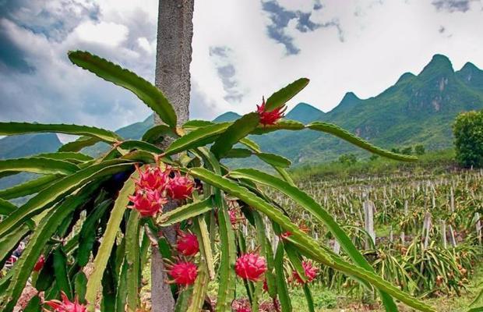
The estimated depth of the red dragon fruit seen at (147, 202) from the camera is 1727 millimeters.
